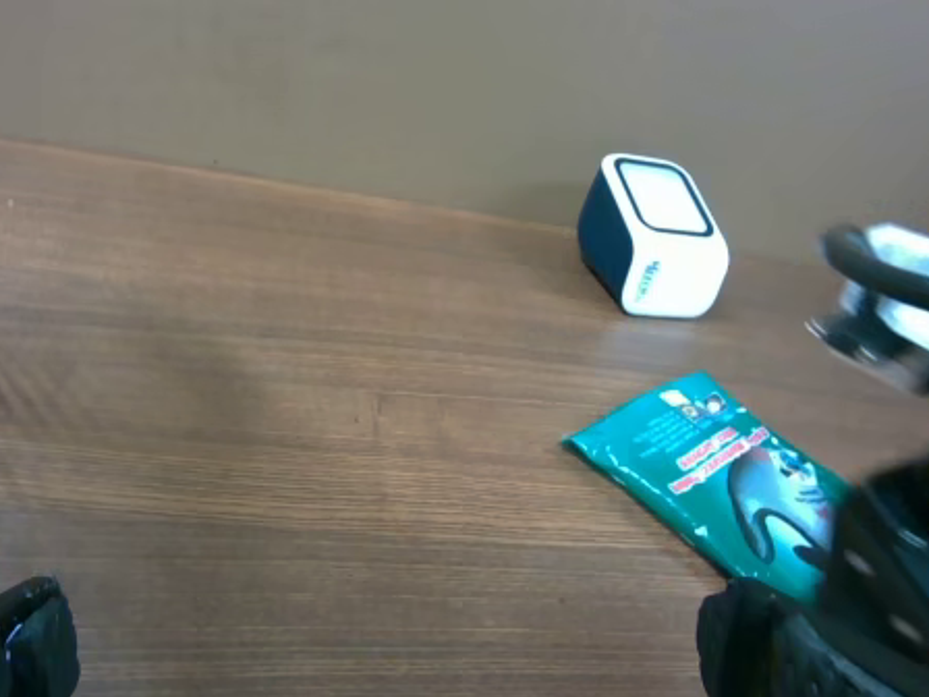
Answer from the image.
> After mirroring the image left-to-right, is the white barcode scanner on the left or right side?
left
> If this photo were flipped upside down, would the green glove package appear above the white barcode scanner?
yes
